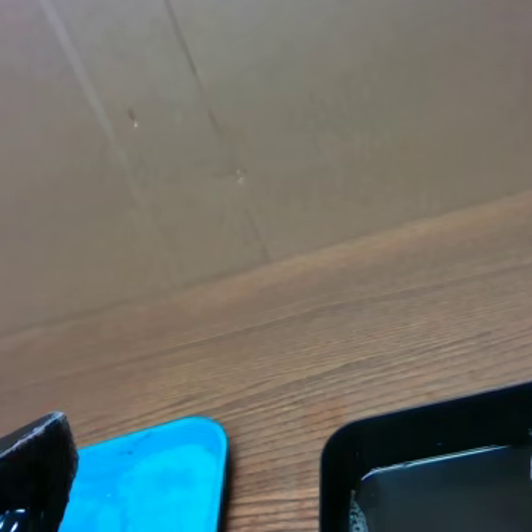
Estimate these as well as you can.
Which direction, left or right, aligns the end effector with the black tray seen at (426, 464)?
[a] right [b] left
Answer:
a
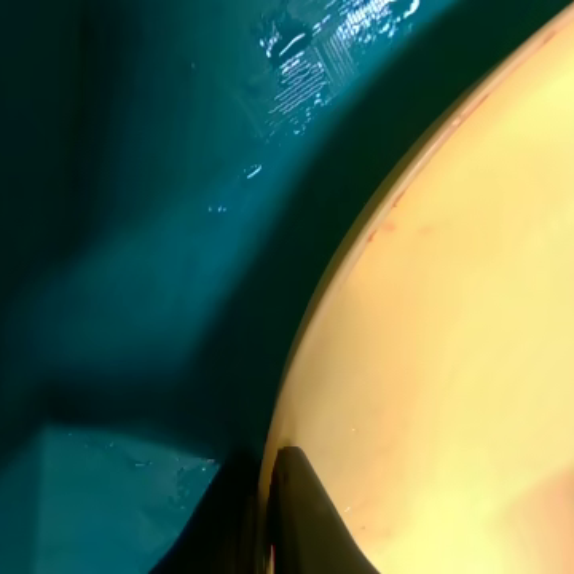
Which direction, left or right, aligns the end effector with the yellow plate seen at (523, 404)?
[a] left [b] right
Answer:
b
